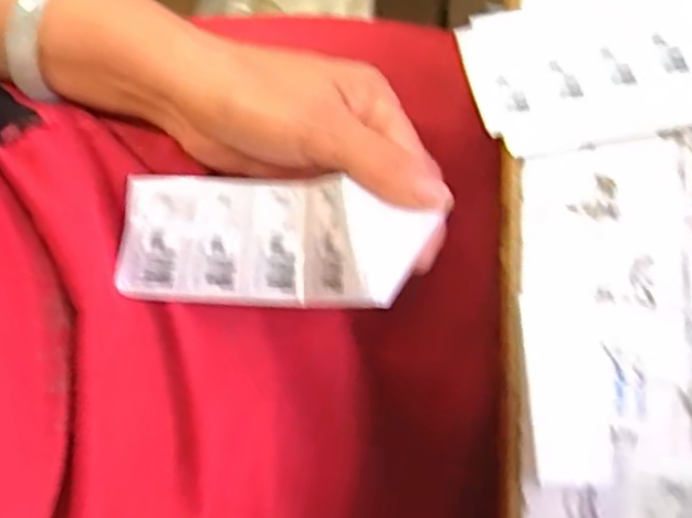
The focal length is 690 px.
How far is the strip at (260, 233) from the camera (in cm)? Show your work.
Edge pixels: (121, 239), (433, 239)
Actual span ≈ 13.1 cm
Span in the image = 433 − 121 = 312 px
Distance from the camera = focal length × actual span ÷ span in the image = 690 × 13.1 ÷ 312 = 29.0 cm
